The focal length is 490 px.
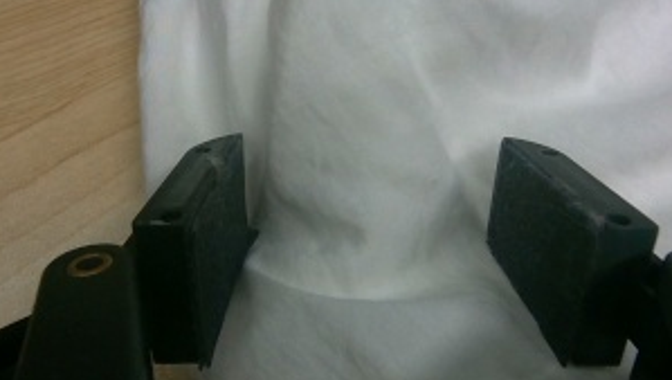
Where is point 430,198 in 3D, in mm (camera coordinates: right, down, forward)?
(25, 2, 131)

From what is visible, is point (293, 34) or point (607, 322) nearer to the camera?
point (607, 322)

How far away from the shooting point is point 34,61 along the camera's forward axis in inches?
4.80

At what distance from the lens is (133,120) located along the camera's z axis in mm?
119

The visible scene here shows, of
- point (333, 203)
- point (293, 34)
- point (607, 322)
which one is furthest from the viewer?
point (293, 34)

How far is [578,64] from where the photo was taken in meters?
0.170

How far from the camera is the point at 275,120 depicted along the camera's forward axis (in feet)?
0.454

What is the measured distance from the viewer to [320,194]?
0.127 meters

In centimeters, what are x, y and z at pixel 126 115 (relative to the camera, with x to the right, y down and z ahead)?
(-5.2, -1.9, 11.9)

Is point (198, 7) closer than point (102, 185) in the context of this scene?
No

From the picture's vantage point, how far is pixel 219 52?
0.146 meters

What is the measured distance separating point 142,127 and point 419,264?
0.076 m

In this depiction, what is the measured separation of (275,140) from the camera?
13.6 centimetres

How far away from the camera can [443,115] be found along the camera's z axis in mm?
150

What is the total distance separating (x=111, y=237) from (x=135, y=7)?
0.221 ft

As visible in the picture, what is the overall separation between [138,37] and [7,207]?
54 millimetres

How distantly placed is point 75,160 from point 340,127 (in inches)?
2.69

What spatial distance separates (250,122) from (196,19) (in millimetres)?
43

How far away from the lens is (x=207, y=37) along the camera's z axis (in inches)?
5.88

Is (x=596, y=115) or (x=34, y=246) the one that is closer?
(x=34, y=246)

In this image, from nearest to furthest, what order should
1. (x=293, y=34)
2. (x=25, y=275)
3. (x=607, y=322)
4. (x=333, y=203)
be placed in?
(x=607, y=322), (x=25, y=275), (x=333, y=203), (x=293, y=34)

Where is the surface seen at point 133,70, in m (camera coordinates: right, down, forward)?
(-0.053, -0.031, 0.125)
